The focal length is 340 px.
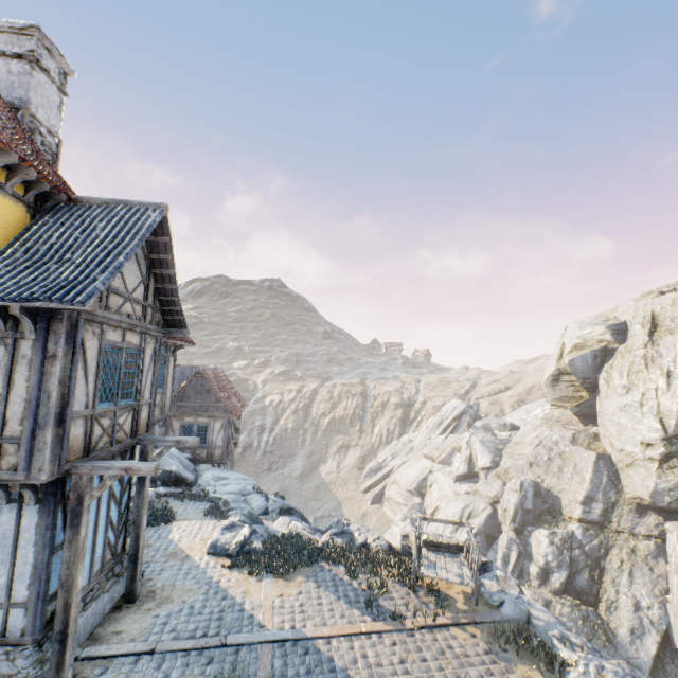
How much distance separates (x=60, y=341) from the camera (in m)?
6.09

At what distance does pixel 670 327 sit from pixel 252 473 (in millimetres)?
41855

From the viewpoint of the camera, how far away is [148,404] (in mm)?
9547

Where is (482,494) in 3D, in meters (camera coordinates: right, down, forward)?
(12.38, 13.38, 29.23)

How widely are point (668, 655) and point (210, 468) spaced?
26.0 metres

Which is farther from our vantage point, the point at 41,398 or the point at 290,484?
the point at 290,484

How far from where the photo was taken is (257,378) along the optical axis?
68438 millimetres

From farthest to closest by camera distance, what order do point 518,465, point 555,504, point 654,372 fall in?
point 518,465 → point 555,504 → point 654,372

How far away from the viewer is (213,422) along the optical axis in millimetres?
21578

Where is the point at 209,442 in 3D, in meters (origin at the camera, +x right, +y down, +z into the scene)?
(-8.21, 6.53, 21.44)

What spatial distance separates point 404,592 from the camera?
9539 millimetres

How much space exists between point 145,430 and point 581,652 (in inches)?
463

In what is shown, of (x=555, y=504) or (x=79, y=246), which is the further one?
(x=555, y=504)

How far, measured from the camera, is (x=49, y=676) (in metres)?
6.05

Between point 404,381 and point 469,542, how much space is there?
6171 centimetres

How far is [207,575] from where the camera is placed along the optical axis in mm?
9906

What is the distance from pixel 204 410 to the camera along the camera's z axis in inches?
844

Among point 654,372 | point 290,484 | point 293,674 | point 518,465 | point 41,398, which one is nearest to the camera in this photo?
point 41,398

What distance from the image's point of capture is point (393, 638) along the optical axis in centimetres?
787

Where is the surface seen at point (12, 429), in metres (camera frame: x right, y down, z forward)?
(-5.63, 1.56, 5.84)

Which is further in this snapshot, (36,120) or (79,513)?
(36,120)

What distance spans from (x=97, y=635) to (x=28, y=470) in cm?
472

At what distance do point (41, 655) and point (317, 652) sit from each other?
520 cm
